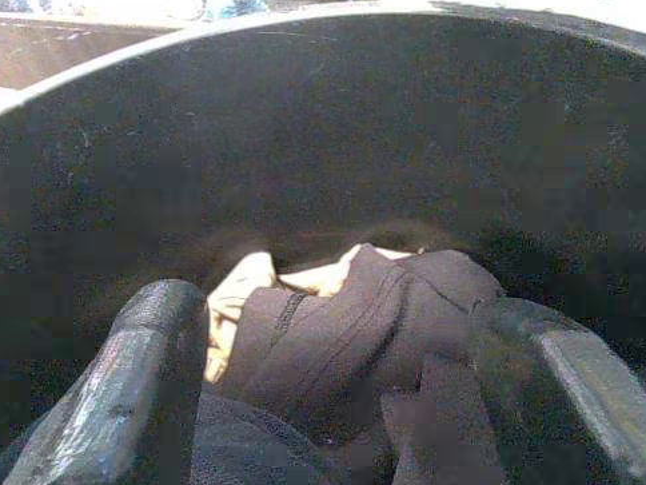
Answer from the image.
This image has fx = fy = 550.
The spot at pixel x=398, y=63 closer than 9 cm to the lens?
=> No
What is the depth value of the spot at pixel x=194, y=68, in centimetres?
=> 23.6 cm
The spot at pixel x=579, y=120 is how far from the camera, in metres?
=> 0.192 m
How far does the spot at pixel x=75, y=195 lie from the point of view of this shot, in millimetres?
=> 245 mm
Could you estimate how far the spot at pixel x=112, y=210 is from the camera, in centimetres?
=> 26.0 cm
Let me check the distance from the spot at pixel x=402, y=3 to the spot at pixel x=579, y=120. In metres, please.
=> 0.078 m
